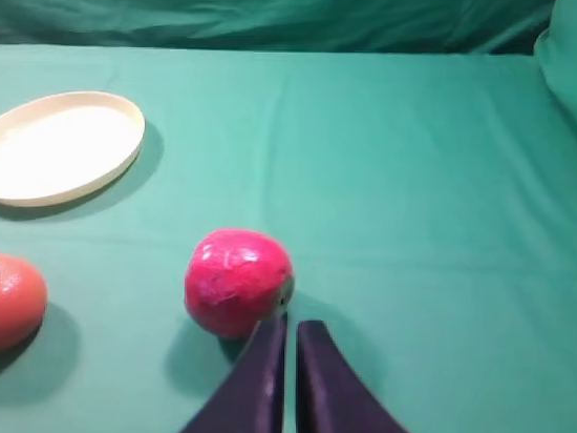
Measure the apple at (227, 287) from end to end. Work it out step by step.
True span ≈ 8.0 cm
Endpoints: (195, 320), (275, 240)
Span in the image = √((275 − 195)² + (320 − 240)²) = 113 px
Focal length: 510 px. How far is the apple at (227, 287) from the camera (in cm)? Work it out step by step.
Depth = focal length × true span ÷ span in the image = 510 × 8.0 ÷ 113 = 36.1 cm
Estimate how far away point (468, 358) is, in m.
0.371
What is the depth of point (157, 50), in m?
0.731
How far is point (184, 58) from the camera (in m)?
0.712
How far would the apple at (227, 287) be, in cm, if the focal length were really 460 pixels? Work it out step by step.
Depth = focal length × true span ÷ span in the image = 460 × 8.0 ÷ 113 = 32.6 cm
